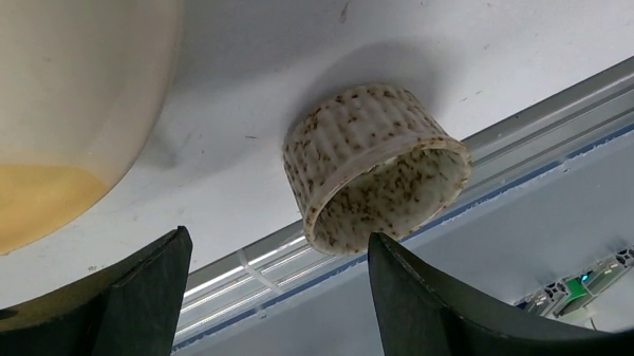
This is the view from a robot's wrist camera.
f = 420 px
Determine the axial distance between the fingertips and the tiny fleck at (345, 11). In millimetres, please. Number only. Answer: 50
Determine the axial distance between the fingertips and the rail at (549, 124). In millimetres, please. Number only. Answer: 102
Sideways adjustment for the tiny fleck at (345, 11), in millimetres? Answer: 22 right
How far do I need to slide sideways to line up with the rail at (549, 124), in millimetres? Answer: 153 right
